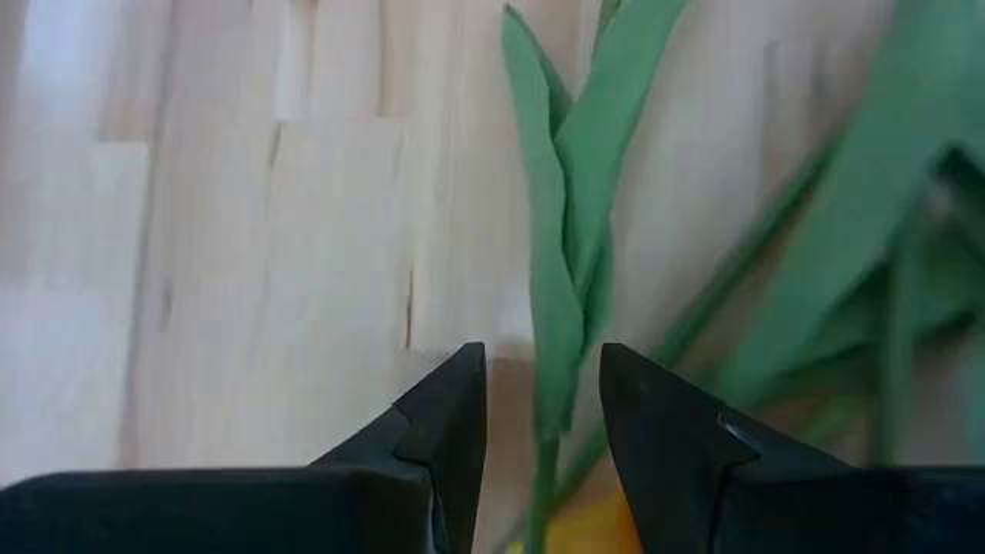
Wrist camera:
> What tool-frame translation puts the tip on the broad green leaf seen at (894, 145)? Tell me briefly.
0.068m to the right, 0.047m up and 0.004m forward in the hand's frame.
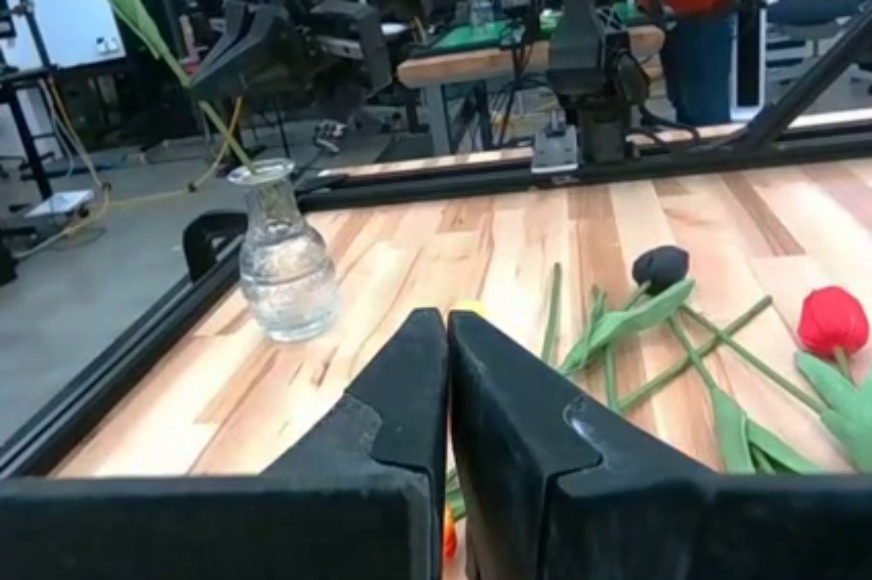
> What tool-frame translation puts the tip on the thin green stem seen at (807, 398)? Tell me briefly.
0.212m to the right, 0.147m down and 0.199m forward in the hand's frame.
